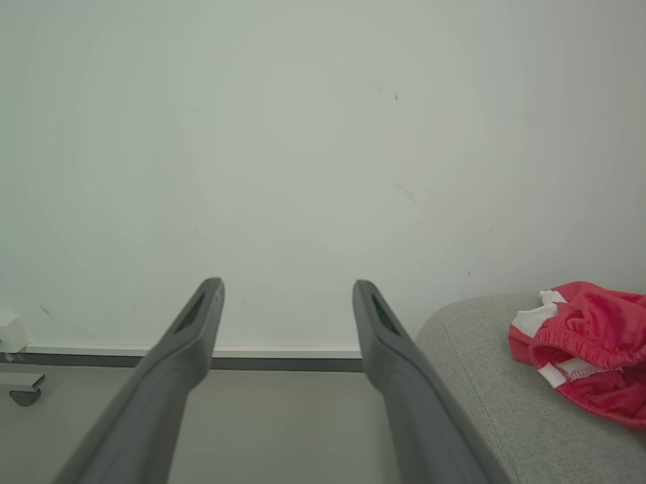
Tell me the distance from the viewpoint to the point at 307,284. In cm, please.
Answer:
Roughly 71.8 centimetres
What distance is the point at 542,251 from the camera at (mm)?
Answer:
Roughly 664 millimetres
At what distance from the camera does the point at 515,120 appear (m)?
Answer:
Roughly 0.586 metres
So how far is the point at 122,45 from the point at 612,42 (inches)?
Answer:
Roughly 31.6 inches
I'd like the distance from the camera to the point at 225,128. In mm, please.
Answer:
Roughly 613 millimetres
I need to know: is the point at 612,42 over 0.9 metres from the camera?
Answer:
No
